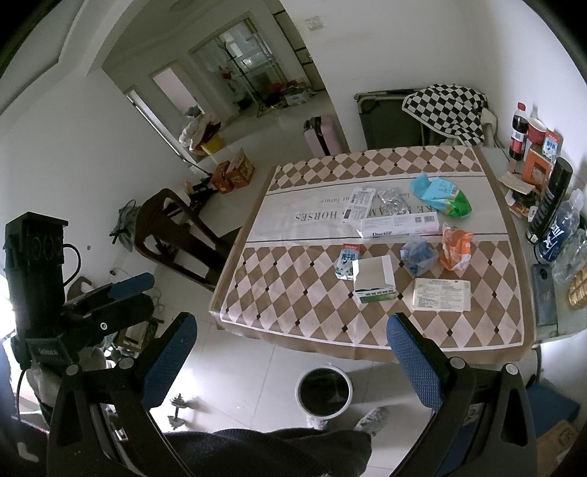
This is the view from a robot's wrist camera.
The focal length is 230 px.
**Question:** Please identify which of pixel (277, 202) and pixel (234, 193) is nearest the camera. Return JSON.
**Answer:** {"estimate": "pixel (277, 202)"}

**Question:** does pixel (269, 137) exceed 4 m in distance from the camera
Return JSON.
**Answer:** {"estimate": false}

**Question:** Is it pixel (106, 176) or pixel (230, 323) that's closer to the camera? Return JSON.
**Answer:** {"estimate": "pixel (230, 323)"}

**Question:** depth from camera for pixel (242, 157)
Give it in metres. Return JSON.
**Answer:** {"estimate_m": 2.38}

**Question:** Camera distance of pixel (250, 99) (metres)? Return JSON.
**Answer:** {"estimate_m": 4.35}

